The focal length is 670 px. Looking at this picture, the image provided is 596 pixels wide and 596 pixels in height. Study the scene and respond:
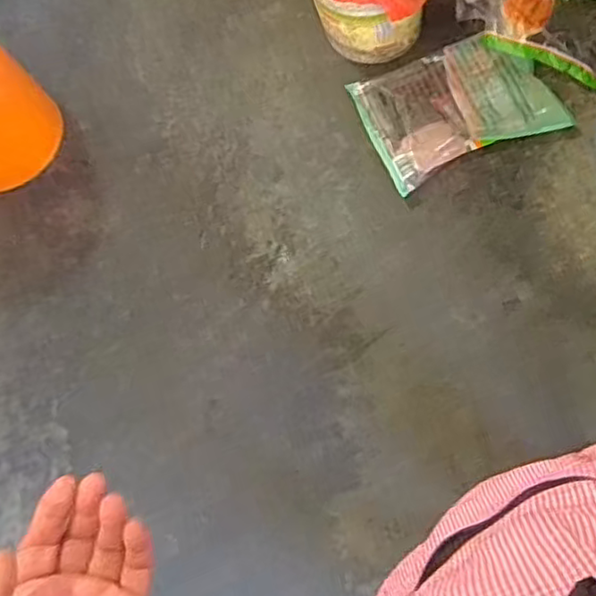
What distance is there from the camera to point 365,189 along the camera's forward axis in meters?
1.403

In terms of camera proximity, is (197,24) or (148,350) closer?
(148,350)

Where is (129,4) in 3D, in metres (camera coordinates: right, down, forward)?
(-0.411, -0.726, 1.659)

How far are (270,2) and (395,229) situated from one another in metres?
0.653

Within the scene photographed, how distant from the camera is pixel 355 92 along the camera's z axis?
1452 millimetres

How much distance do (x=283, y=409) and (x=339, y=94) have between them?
68.7cm

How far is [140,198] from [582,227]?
95.2 cm

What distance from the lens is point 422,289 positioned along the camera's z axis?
53.07 inches

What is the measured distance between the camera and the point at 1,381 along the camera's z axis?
147.3 cm

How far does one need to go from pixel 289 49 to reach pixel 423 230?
0.546 m

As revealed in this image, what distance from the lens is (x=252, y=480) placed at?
1339 mm

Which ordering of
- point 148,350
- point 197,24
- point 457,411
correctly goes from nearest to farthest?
point 457,411
point 148,350
point 197,24

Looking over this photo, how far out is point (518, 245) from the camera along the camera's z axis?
1.311 meters

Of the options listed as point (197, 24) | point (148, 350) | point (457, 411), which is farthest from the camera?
point (197, 24)

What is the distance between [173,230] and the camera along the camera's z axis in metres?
1.487

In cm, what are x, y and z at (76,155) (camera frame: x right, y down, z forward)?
(-48.5, -32.8, 157.2)

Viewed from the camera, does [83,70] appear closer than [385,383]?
No

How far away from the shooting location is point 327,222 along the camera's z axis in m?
1.403

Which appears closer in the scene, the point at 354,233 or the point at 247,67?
the point at 354,233

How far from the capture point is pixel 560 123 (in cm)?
128.9

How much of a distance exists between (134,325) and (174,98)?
1.727 ft

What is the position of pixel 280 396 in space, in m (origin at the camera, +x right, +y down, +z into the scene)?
(-0.026, 0.184, 1.358)

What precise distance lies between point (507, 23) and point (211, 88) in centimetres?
69.1
